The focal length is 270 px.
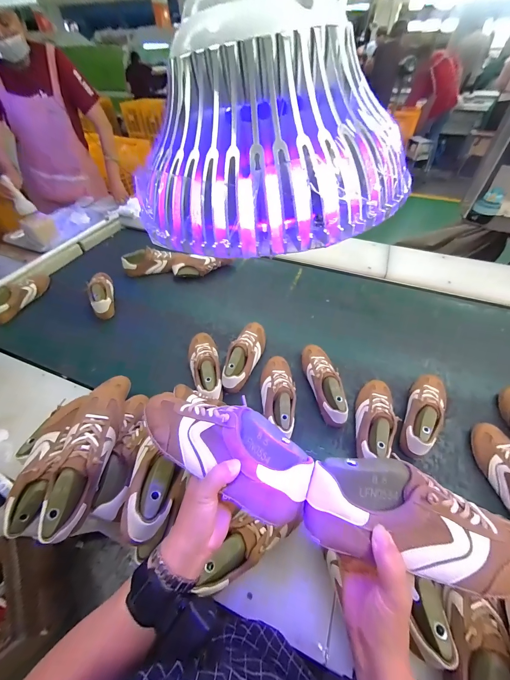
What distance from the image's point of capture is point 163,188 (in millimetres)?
110

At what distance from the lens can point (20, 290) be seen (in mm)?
1037

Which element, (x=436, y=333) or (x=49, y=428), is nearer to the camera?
(x=49, y=428)

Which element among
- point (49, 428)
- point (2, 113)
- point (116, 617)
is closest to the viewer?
point (116, 617)

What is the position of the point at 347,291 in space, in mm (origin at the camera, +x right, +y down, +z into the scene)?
(381, -200, 1110)

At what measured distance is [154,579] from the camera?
0.918ft

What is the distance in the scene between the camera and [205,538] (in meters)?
0.297

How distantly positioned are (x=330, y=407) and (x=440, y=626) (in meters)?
0.396

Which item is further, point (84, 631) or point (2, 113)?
point (2, 113)

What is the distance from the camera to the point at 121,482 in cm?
52.7

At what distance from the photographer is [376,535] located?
275 millimetres

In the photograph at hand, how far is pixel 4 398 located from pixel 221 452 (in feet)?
2.377

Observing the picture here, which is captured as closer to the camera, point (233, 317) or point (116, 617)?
point (116, 617)

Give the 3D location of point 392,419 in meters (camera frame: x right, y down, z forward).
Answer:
(0.334, 0.195, 0.654)

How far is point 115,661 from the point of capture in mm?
263

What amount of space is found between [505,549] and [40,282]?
4.902 ft

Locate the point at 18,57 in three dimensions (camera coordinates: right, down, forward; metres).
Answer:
(-0.962, -1.153, 1.093)

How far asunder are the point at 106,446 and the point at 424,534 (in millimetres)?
512

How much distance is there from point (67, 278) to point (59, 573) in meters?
1.158

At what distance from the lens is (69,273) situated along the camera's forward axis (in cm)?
119.3

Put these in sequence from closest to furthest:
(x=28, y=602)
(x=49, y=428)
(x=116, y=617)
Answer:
(x=116, y=617), (x=49, y=428), (x=28, y=602)

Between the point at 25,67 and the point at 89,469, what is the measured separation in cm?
171.7

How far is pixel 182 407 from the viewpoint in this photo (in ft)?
1.271
